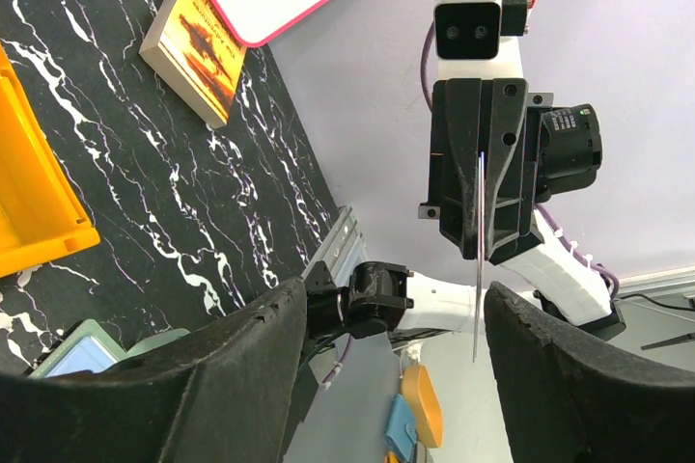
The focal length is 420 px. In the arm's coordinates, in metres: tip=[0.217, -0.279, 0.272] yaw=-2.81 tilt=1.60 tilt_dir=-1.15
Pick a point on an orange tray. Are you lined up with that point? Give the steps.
Orange tray: at (50, 214)
Spot straight below the gripper: left of the image
Offset right in the image ≈ -0.023 m (as if seen from straight overhead; perspective puts the point's pixel right of the landing spot)
Offset up in the image ≈ 0.097 m
Image right, in the arm's axes = (cos(yaw), sin(yaw)) = (cos(-2.81), sin(-2.81)) = (-0.946, -0.326)
Image up, in the arm's axes = (-sin(yaw), cos(yaw)) = (0.326, -0.946)
Move = offset right × image right + offset up × image up = -0.023 × (-0.946, -0.326) + 0.097 × (0.326, -0.946) = (0.053, -0.084) m
New position = tip + move = (0.217, -0.279) + (0.053, -0.084) = (0.270, -0.363) m
Length of the move = √(0.053² + (-0.084)²) = 0.099 m
Lined up (within 0.02 m)? 0.099 ≥ 0.02, so no
